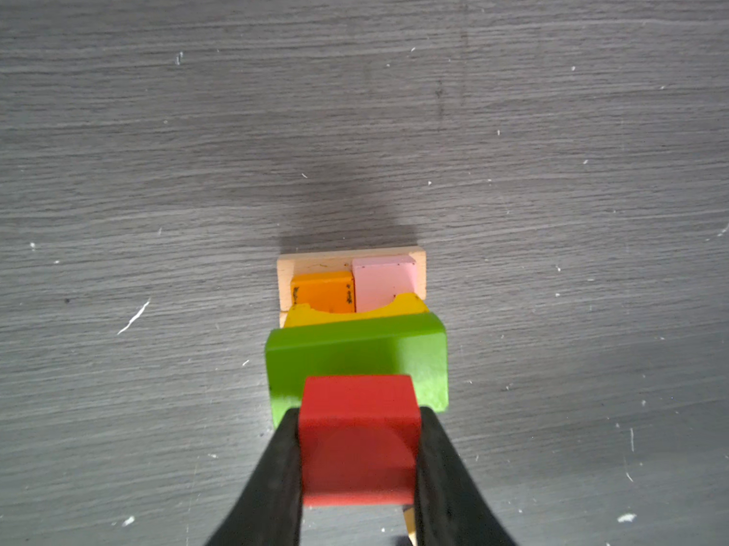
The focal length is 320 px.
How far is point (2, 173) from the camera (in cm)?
15.3
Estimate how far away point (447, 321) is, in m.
0.188
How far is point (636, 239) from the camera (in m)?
0.191
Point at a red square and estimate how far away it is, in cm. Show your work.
Pixel: (359, 449)
Opposite edges: (299, 441), (418, 439)
Apparent size = √((418 − 299)² + (441 − 439)²) = 119 px
True size ≈ 3.0 cm
Depth = focal length × true size / apparent size = 320 × 3.0 / 119 = 8.1 cm
